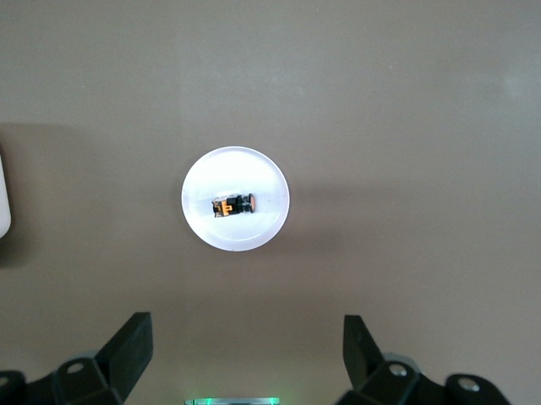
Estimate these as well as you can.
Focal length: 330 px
The displacement from the fingertips to the plate at (230, 172) in the end-effector frame is 5.4 centimetres left, 6.8 centimetres up and 38.1 centimetres forward.
